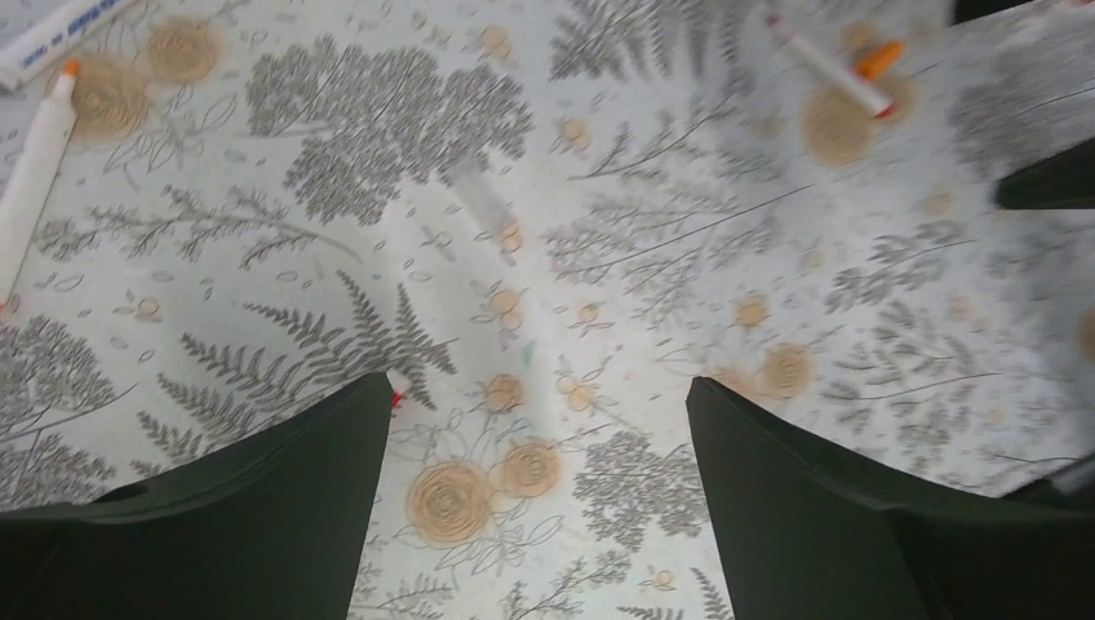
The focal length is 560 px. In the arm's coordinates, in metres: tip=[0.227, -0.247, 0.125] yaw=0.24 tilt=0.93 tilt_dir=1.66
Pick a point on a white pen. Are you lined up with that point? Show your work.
White pen: pixel (54, 119)
Spot straight below the gripper: (495, 365)
Offset right in the picture: about -0.186 m
Offset up in the picture: about 0.104 m
Picture right, in the arm's axes = (cos(yaw), sin(yaw)) = (cos(0.24), sin(0.24)) = (0.971, 0.238)
Picture up, in the arm's axes = (-sin(yaw), cos(yaw)) = (-0.238, 0.971)
Move = offset right * picture right + offset up * picture up = -0.186 * (0.971, 0.238) + 0.104 * (-0.238, 0.971) = (-0.205, 0.057) m
Goal = tip + move = (0.227, -0.247) + (-0.205, 0.057) = (0.022, -0.190) m
Length of the move = sqrt((-0.205)^2 + 0.057^2) = 0.213 m
Lined up (within 0.02 m)? 0.213 >= 0.02, so no
